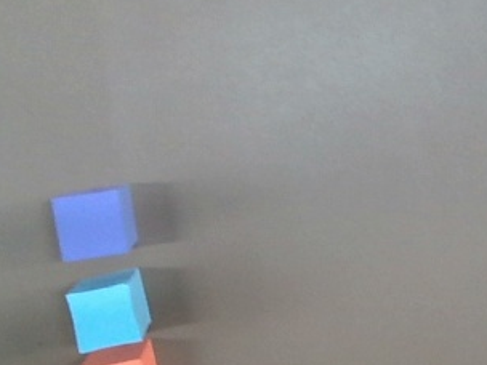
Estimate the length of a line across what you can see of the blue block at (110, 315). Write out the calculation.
Real size ≈ 6.9 cm
Opposite edges: (101, 275), (117, 344)
Size in pixels = √((117 − 101)² + (344 − 275)²) = 71 px
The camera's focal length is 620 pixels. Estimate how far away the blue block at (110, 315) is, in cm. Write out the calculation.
Depth = focal length × real size ÷ size in pixels = 620 × 6.9 ÷ 71 = 60.3 cm
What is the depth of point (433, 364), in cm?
68.4
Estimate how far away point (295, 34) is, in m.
0.622
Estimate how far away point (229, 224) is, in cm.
64.3
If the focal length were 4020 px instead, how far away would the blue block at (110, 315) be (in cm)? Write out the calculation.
Depth = focal length × real size ÷ size in pixels = 4020 × 6.9 ÷ 71 = 390.7 cm
